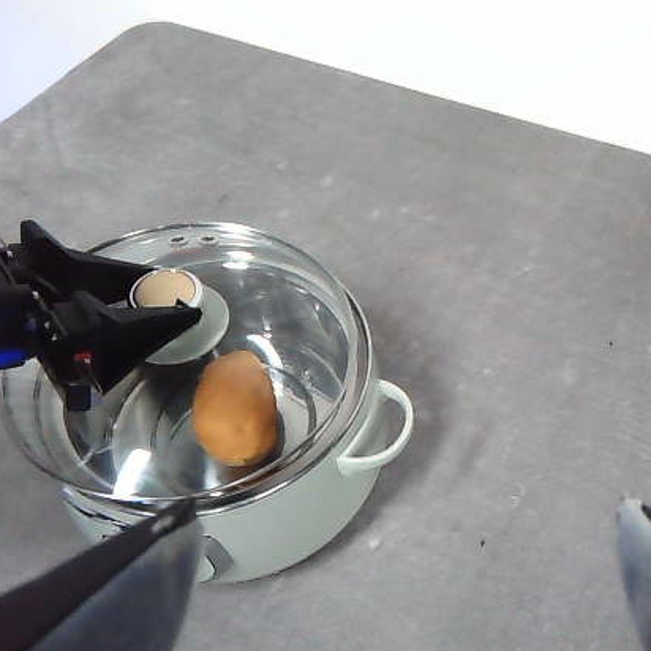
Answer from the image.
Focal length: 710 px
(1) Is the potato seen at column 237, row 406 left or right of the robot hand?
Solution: Left
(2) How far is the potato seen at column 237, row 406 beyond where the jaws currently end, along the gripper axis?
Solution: 36.1 cm
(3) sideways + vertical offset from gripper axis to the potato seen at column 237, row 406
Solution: Left by 12.5 cm, then down by 13.6 cm
